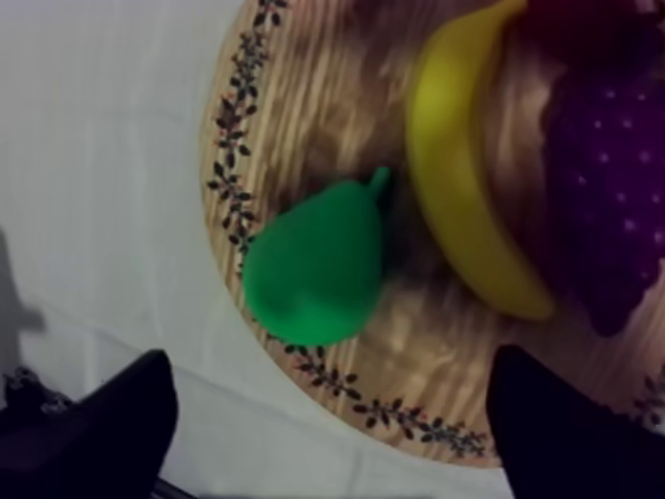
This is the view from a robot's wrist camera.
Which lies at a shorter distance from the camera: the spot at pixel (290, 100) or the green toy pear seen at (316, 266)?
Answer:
The green toy pear seen at (316, 266) is nearer.
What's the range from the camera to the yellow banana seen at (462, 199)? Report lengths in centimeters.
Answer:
Somewhere near 21.1 centimeters.
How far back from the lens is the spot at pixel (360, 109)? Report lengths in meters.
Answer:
It's roughly 0.256 meters from the lens.
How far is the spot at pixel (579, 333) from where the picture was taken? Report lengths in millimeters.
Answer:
I'd estimate 233 millimeters.
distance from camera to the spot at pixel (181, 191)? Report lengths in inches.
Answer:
Around 12.3 inches.
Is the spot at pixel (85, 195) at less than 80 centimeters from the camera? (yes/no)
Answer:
yes
